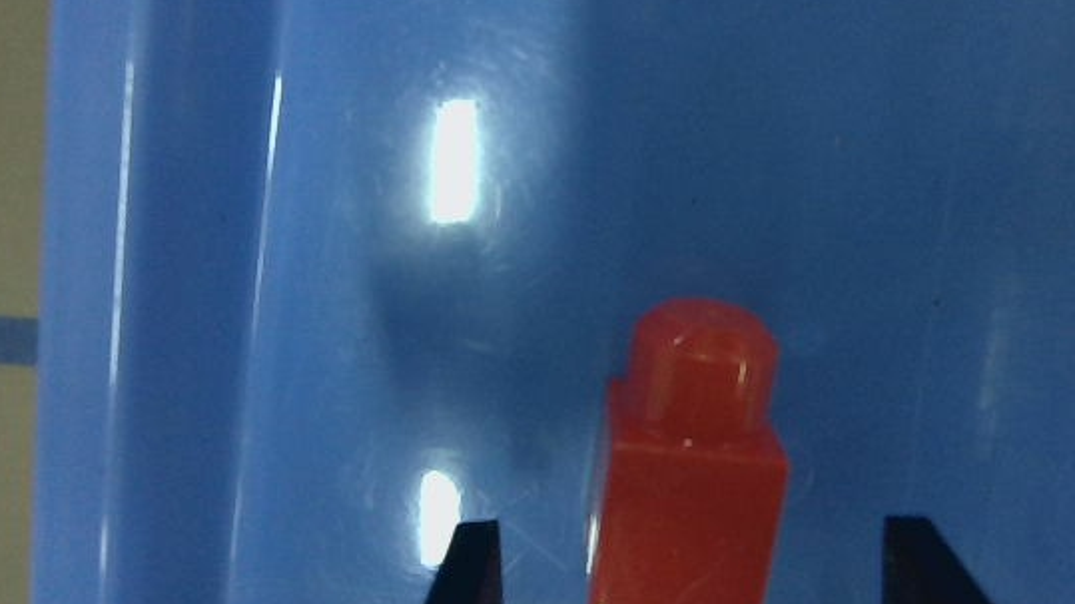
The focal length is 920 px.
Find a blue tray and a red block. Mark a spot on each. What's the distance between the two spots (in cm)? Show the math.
Blue tray: at (874, 50), depth ≈ 18.1 cm
Red block: at (689, 517), depth ≈ 16.7 cm
Difference in the image plane ≈ 9.5 cm
Depth difference = 18.1 - 16.7 = 1.4 cm
Distance = √(difference in the image plane² + depth difference²) = √(9.5² + 1.4²) = 9.6 cm
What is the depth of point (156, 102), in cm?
15.8
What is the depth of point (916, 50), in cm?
18.1
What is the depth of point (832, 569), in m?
0.20
